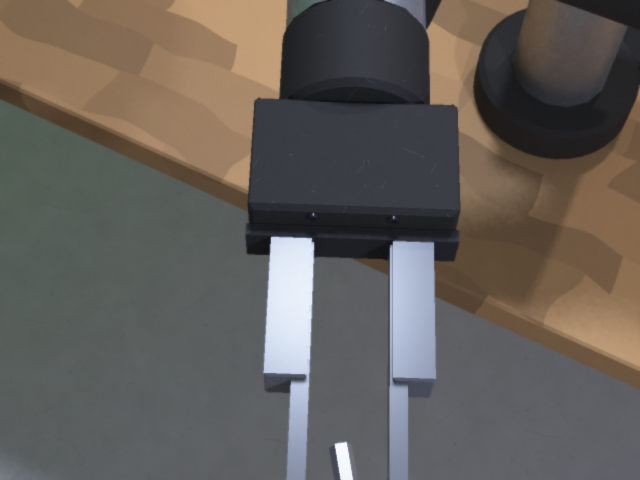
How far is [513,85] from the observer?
2.789ft

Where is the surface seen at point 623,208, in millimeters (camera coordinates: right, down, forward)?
(210, -22, 848)

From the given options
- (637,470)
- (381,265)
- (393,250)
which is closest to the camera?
(393,250)

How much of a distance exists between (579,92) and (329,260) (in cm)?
71.8

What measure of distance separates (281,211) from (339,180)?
28 millimetres

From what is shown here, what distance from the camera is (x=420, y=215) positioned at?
51.5 cm

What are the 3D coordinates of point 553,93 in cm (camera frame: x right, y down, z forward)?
(15.8, -9.9, 83.2)

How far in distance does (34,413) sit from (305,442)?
3.283ft

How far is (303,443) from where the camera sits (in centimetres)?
48.2

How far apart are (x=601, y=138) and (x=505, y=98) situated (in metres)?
0.072

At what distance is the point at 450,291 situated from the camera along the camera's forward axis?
0.828 meters

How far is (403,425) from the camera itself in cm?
48.6

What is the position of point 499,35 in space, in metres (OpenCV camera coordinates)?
(0.127, -0.145, 0.869)

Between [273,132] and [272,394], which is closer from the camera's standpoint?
[273,132]

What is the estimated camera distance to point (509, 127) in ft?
2.783

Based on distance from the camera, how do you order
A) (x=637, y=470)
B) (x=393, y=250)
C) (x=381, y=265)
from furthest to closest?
1. (x=637, y=470)
2. (x=381, y=265)
3. (x=393, y=250)

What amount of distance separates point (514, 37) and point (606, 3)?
0.150 metres

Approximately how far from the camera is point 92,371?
144.5 centimetres

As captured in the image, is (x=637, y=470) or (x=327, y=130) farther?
(x=637, y=470)

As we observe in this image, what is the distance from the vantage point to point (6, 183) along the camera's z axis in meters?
1.557

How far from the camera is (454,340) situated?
1473 mm

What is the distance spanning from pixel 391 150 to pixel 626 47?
40.0cm

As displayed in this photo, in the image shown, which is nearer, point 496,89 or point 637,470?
point 496,89
